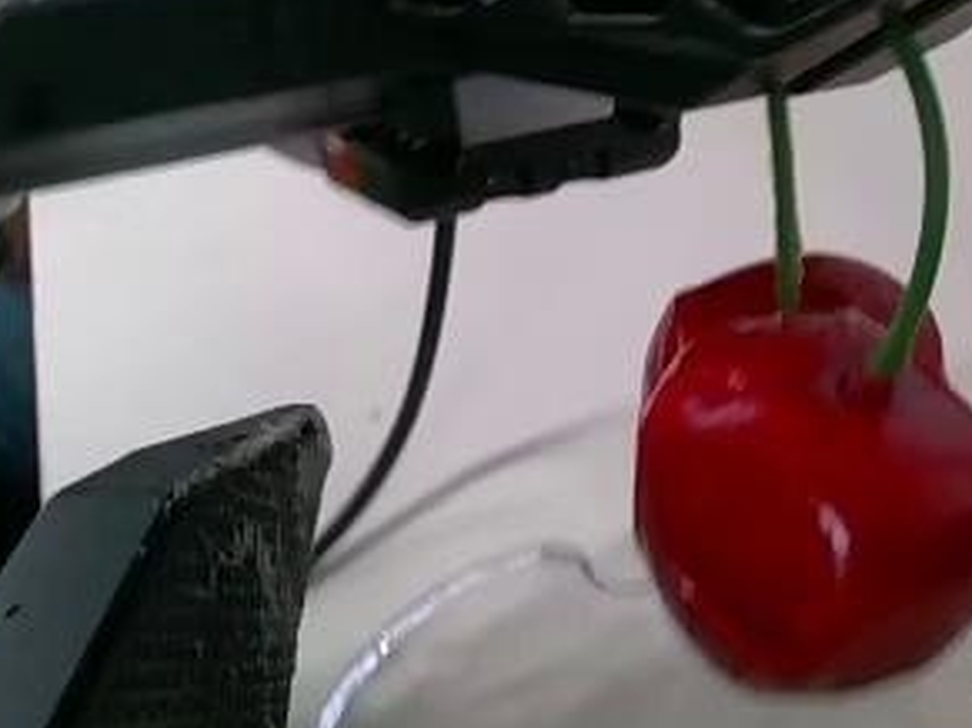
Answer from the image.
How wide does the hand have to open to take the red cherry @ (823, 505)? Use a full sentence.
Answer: In reality, the red cherry @ (823, 505) is 3 centimeters wide.
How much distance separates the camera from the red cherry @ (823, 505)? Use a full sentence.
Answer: The range from the camera to the red cherry @ (823, 505) is 9 centimeters.
